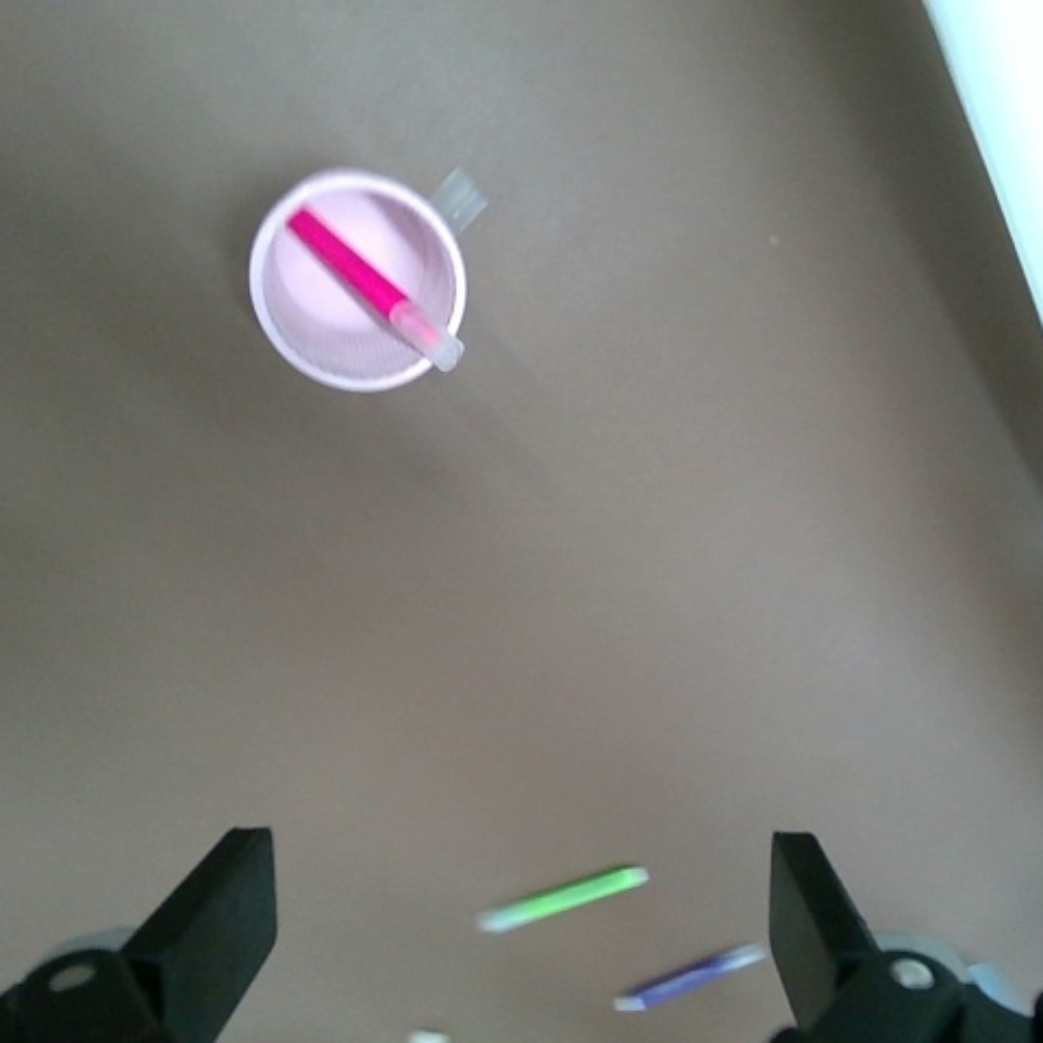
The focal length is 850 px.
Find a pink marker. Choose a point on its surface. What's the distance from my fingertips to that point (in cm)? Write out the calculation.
Where the fingertips would meet: at (525, 849), depth: about 16.4 cm
Pink marker: at (333, 250), depth: about 41.3 cm
Forward = object depth - fingertip depth = 41.3 - 16.4 = 24.9 cm
Right of the fingertips: about -11.0 cm
Down from the fingertips: about -20.0 cm
Distance = sqrt(forward^2 + right^2 + down^2) = sqrt(24.9^2 + (-11.0)^2 + (-20.0)^2) = 33.8 cm
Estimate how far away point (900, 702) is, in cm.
69.9
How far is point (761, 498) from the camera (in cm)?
58.2
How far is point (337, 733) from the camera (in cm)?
57.9
